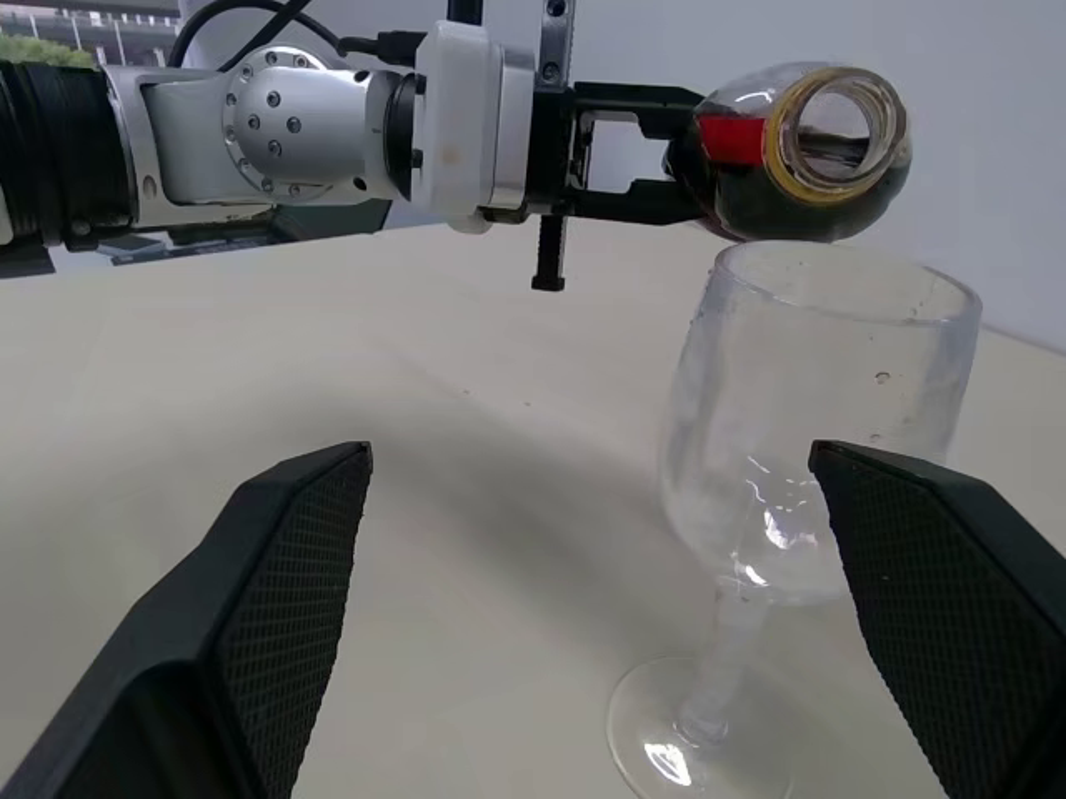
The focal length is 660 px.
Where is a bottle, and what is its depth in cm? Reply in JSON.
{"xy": [793, 150], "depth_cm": 18.3}
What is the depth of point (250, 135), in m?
0.240
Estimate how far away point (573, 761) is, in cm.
21.1
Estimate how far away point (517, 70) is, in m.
0.195
